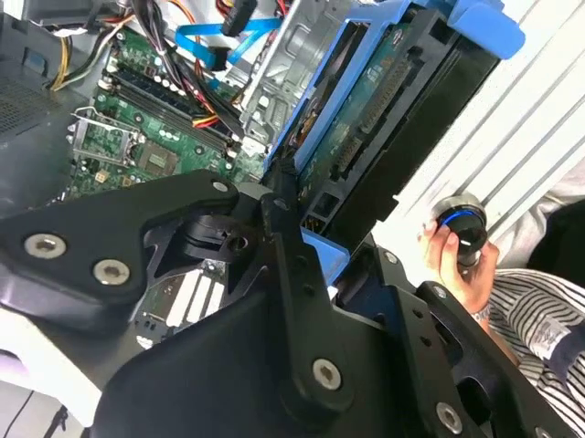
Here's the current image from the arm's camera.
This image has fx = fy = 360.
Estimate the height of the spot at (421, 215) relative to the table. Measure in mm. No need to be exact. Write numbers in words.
zero millimetres
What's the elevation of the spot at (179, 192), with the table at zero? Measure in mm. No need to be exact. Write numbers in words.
three hundred thirty-five millimetres
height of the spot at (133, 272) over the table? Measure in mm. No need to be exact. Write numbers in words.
three hundred sixty-eight millimetres
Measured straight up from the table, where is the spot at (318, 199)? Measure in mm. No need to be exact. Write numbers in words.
three hundred thirteen millimetres
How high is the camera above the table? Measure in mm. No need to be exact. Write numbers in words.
four hundred twenty millimetres
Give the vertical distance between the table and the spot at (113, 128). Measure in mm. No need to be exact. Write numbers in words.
twenty-four millimetres
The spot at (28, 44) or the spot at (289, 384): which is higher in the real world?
the spot at (289, 384)
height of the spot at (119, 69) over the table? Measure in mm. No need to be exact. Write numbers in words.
twenty-three millimetres
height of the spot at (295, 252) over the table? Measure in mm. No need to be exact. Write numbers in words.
three hundred forty-six millimetres
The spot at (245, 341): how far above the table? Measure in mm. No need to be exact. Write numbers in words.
three hundred seventy-two millimetres
